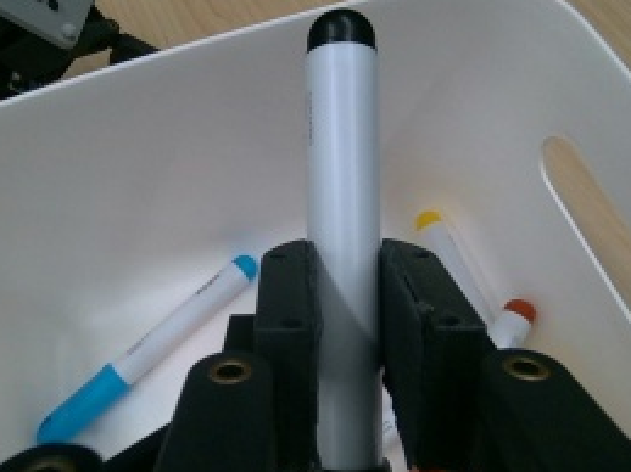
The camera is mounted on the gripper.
length the white marker at (344,234) please
A rough figure will do. Tell me briefly.

9 cm.

What's the range from the camera to the white marker at (344,234)? A rough figure will do. Tell me briefly.

Roughly 10 cm from the viewpoint.

Distance of the white bin from the lens? A rough figure will do. Tell me briefly.

Around 22 cm.

How about the white marker at (344,234), does it exceed 3 cm across?

no

